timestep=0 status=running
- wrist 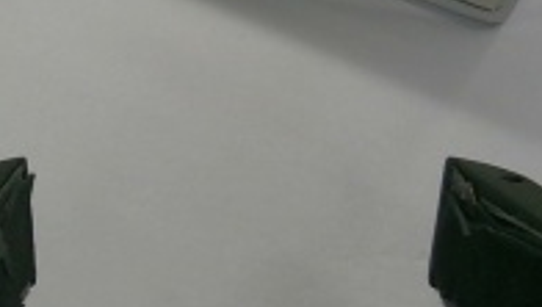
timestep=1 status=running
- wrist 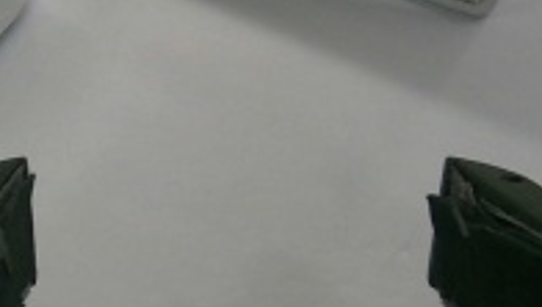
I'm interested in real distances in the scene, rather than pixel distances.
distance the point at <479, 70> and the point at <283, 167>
Estimated: 8.0 cm.
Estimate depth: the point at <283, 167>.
The depth is 19.1 cm.
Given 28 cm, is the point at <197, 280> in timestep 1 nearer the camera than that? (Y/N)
Y
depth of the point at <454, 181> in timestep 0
9.8 cm, roughly.
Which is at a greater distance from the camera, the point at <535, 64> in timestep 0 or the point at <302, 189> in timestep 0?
The point at <535, 64> in timestep 0, by depth.
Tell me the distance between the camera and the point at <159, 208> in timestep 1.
Depth: 17.9 cm.
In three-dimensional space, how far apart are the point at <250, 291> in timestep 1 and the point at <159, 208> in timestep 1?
About 3.7 cm.
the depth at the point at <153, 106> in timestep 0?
About 20.2 cm from the camera.
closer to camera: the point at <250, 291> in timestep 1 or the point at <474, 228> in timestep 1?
It looks like the point at <474, 228> in timestep 1 is nearer.
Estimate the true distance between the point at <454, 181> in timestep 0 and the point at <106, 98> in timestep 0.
The distance is about 13.6 cm.
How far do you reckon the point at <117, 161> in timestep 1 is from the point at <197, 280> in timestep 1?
Best guess: 4.7 cm.
